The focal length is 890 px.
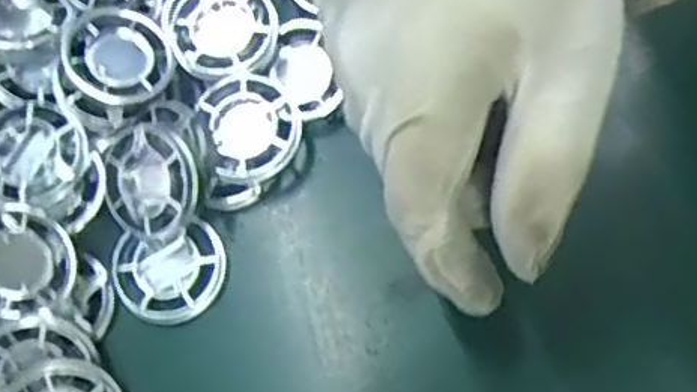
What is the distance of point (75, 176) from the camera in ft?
1.027

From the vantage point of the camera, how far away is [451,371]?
31.7 cm

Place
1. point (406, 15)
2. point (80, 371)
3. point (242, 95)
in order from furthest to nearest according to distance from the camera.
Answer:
point (242, 95) > point (80, 371) > point (406, 15)

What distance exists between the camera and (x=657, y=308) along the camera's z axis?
313 mm

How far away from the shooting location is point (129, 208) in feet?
1.032

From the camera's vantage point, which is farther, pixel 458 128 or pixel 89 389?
pixel 89 389

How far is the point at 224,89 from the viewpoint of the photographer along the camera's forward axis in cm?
32.6

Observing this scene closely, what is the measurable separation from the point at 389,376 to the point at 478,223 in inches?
3.03

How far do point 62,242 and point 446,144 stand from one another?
0.488 feet

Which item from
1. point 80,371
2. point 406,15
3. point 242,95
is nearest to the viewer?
point 406,15

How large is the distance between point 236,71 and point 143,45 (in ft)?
0.132

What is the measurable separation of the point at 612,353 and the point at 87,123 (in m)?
0.206

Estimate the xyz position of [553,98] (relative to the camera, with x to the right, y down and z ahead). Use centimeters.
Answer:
(5.5, -2.6, 23.8)

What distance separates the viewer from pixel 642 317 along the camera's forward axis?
312mm

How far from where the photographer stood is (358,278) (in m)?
0.318

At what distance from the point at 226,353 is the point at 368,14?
0.130 metres

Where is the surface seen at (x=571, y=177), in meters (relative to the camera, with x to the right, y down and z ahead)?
(0.062, -0.005, 0.243)

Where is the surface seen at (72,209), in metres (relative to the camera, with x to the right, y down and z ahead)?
(-0.097, 0.005, 0.317)

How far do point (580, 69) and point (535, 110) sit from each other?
0.016m

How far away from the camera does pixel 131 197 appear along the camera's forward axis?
31.2 centimetres

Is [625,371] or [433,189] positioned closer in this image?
[433,189]

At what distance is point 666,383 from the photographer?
302mm

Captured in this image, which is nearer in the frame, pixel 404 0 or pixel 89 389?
pixel 404 0
